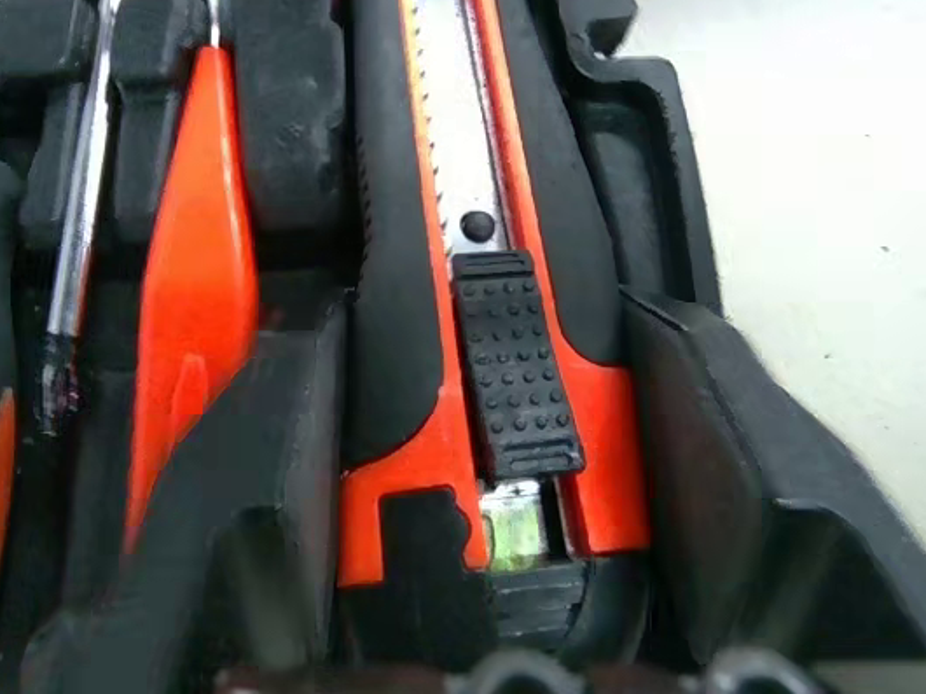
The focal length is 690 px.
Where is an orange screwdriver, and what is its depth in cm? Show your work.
Location: (200, 317)
Endpoints: (149, 262), (256, 270)
Apparent size = √((256 - 149)² + (270 - 262)²) = 107 px
Real size ≈ 1.5 cm
Distance from the camera = focal length × real size / apparent size = 690 × 1.5 / 107 = 9.7 cm
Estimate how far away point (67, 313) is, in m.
0.10
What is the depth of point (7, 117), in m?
0.12
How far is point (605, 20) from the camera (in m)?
0.11
